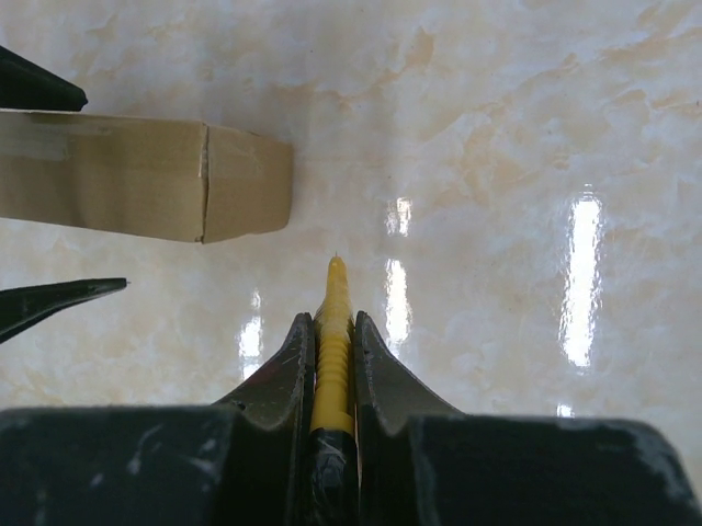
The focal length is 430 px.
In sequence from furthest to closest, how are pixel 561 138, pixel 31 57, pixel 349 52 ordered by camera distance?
pixel 31 57 > pixel 349 52 > pixel 561 138

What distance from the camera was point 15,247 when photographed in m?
0.33

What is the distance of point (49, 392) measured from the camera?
34.6 centimetres

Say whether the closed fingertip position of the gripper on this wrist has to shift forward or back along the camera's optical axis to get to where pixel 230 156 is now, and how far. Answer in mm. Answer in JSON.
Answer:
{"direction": "forward", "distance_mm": 48}

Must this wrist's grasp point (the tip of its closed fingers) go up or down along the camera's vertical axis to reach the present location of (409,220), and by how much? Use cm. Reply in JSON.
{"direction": "up", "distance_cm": 4.7}

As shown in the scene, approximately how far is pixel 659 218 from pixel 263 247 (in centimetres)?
22.5

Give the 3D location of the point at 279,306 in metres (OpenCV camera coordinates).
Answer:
(-0.047, 0.026, 0.283)

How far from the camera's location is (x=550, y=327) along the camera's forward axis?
241mm

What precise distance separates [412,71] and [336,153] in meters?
0.06

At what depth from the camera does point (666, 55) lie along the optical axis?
0.689 ft

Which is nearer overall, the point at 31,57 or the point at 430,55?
the point at 430,55

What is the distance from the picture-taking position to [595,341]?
23.6cm

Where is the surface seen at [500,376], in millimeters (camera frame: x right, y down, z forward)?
(88, 65, 252)

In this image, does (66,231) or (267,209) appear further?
(66,231)

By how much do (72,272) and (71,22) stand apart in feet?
0.58

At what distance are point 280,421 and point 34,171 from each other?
0.21 metres

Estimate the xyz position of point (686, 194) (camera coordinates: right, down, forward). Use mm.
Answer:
(170, -37, 216)

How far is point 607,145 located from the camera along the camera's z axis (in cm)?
22.2

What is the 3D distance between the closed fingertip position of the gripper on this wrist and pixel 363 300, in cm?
11.9

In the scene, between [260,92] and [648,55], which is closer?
[648,55]

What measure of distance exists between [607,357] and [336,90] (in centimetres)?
21.7

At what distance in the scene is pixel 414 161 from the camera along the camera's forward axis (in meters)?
0.25

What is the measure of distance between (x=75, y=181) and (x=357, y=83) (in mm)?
157

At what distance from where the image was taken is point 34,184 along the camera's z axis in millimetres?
204

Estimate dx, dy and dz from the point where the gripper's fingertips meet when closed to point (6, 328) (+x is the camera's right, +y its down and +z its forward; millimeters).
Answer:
(-117, 1, 0)

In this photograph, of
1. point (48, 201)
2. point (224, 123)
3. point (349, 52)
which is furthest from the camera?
point (224, 123)

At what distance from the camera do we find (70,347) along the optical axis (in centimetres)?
33.4
